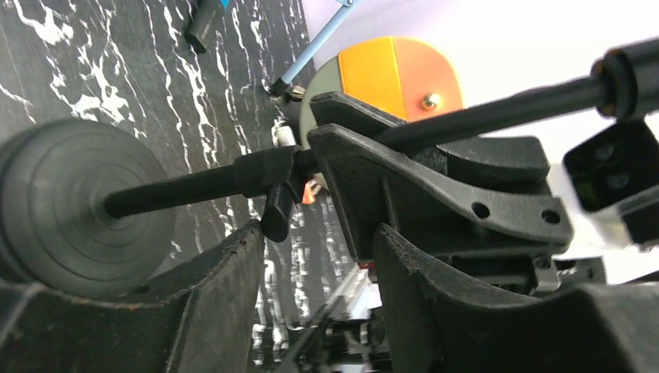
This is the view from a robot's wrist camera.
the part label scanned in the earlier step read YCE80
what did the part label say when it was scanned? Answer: the label read YCE80.
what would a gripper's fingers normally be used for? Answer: they're for grabbing and holding things.
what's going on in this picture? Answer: a close wrist or gripper camera view shows black rods and a chunky black clamp-like part above a dark marble-patterned surface, with a round orange and yellow object behind.
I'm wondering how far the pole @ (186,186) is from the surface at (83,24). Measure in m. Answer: 0.155 meters
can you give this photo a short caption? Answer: black rods and clamp-like hardware over a white-veined dark surface.
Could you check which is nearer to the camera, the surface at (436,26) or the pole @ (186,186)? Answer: the pole @ (186,186)
